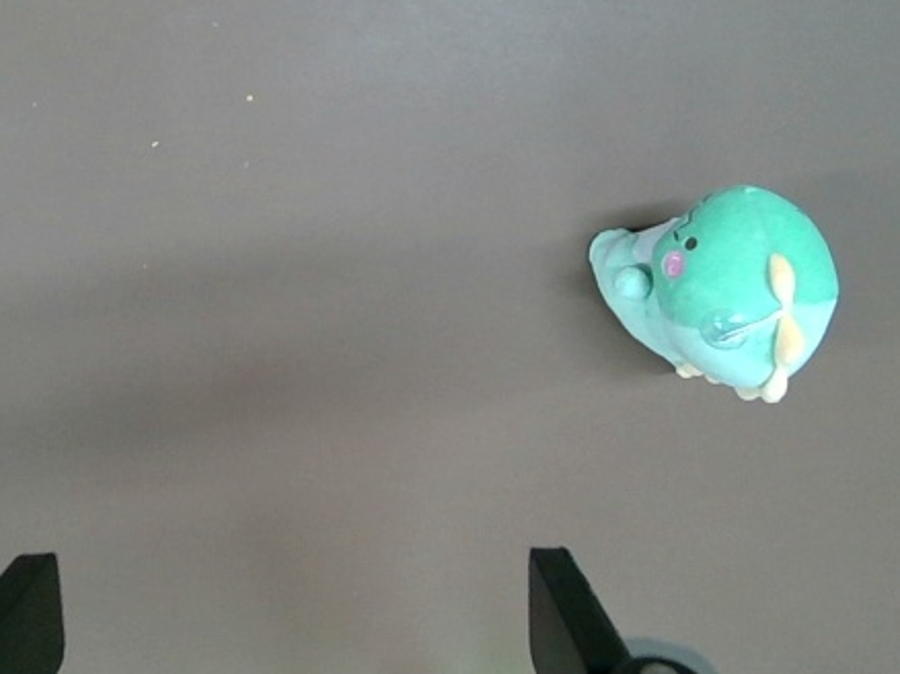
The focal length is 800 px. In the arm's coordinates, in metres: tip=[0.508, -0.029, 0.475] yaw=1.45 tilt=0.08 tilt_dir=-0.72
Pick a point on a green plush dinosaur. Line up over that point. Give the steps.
Green plush dinosaur: at (722, 290)
Where the gripper would land: (354, 244)
Gap right in the picture: about 0.219 m
Gap up in the picture: about -0.007 m
Picture right, in the arm's axes = (cos(yaw), sin(yaw)) = (cos(1.45), sin(1.45)) = (0.121, 0.993)
Picture up, in the arm's axes = (-sin(yaw), cos(yaw)) = (-0.993, 0.121)
Move = gap right * picture right + gap up * picture up = 0.219 * (0.121, 0.993) + (-0.007) * (-0.993, 0.121) = (0.033, 0.217) m
Target = tip + move = (0.508, -0.029) + (0.033, 0.217) = (0.541, 0.188) m
Length of the move = sqrt(0.033^2 + 0.217^2) = 0.219 m
Already lined up (within 0.02 m)? 0.219 >= 0.02, so no
